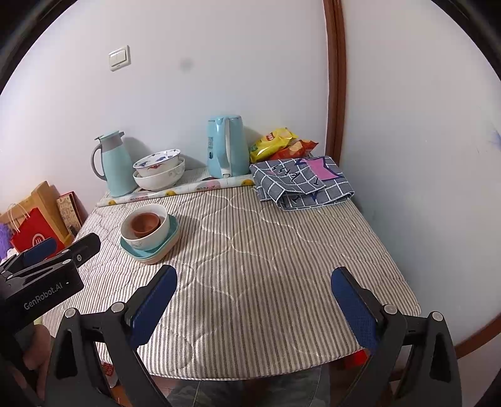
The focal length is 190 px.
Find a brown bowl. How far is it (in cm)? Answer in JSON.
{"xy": [145, 224], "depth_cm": 39.6}
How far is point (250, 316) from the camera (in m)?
0.290
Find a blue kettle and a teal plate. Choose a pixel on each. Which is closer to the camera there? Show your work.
Blue kettle: pixel (228, 150), depth ≈ 56.0 cm
Teal plate: pixel (141, 255), depth ≈ 35.4 cm
Comparison: 35.4 < 56.0
Closer to the camera: teal plate
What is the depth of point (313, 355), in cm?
22.8
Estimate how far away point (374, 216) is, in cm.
57.1
